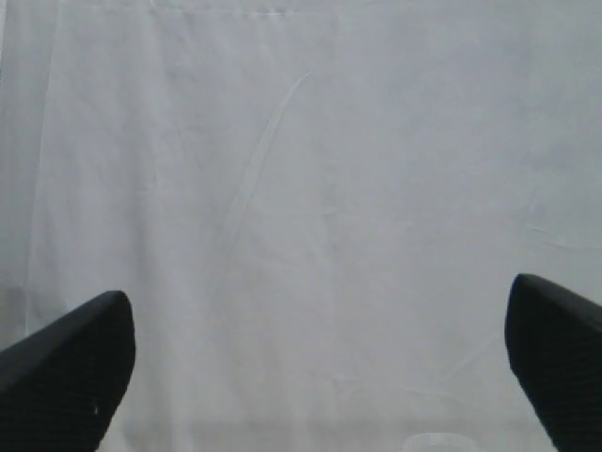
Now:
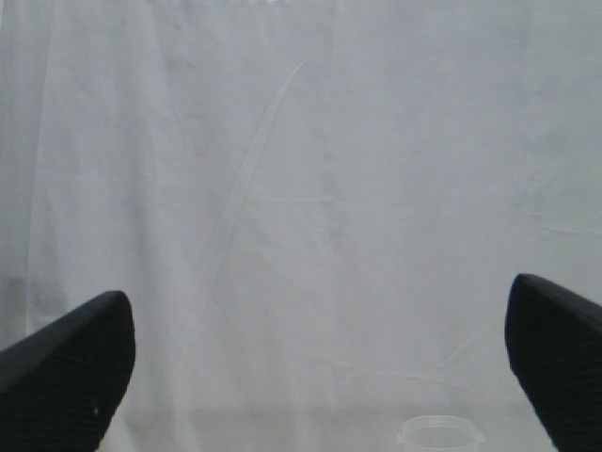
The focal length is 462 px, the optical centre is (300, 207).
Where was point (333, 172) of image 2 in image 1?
[334, 185]
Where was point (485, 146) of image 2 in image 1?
[486, 160]
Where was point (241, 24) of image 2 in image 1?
[243, 37]
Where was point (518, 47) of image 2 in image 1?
[519, 63]
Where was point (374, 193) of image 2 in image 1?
[375, 206]
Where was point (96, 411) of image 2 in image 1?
on the gripper
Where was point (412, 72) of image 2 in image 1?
[413, 87]
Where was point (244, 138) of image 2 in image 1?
[245, 150]
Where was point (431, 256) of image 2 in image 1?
[431, 270]
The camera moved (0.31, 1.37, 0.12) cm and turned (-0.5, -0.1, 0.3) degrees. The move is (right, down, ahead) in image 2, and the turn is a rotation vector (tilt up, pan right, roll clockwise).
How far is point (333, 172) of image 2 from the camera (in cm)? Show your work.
In image 1: (334, 185)
Lens distortion: small
With the camera's turn undone = (334, 185) rotated by (0.5, 0.1, -0.3) degrees = (335, 181)
Parallax in y = 181 − 172 = 9 px, too small to triangulate
Depth ≈ 73.8 cm
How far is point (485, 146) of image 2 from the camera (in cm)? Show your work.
In image 1: (486, 160)
Lens distortion: small
With the camera's turn undone = (486, 160) rotated by (0.5, 0.1, -0.3) degrees = (487, 155)
Parallax in y = 155 − 146 = 9 px, too small to triangulate
Depth ≈ 68.7 cm
